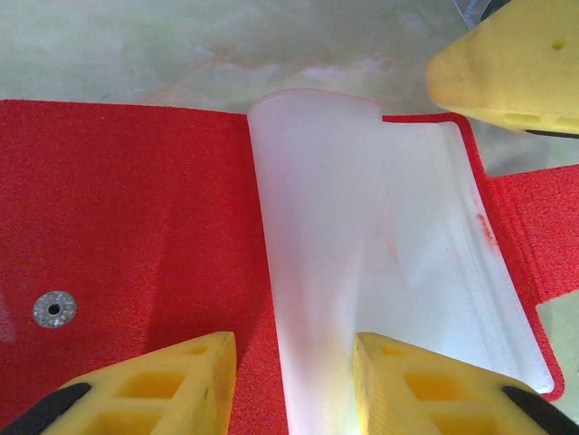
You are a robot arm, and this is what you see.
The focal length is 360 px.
Q1. In the wrist view, how should the gripper be shifted to sit in line with the red cover located at 129,203? A rough figure will do. Answer in a sentence.
A1. In its own frame, the gripper should go toward the red cover located at 129,203 by 46 millimeters to the left and 28 millimeters up.

Q2. If we only count the gripper's forward direction, how far is the red cover located at 129,203 from the fingertips? A rough figure will do. Answer in a sentence.
A2. Counting only the direction the gripper points, the red cover located at 129,203 is ahead of the jaw tips by 18 millimeters.

